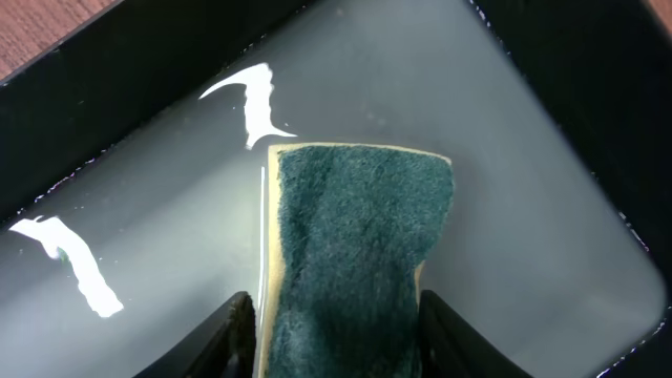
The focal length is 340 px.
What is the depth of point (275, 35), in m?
0.12
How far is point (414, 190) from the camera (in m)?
0.10
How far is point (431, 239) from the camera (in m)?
0.10
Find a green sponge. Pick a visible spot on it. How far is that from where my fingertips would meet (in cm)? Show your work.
Where the fingertips would meet: pixel (333, 310), depth ~ 9.5 cm
Green sponge: pixel (360, 200), depth ~ 9.2 cm
Ahead = object depth - fingertip depth = 9.2 - 9.5 = -0.3 cm
Right of the fingertips ~ 0.7 cm
Down from the fingertips ~ -3.1 cm
Total distance = sqrt(ahead**2 + right**2 + down**2) = sqrt((-0.3)**2 + 0.7**2 + (-3.1)**2) = 3.2 cm
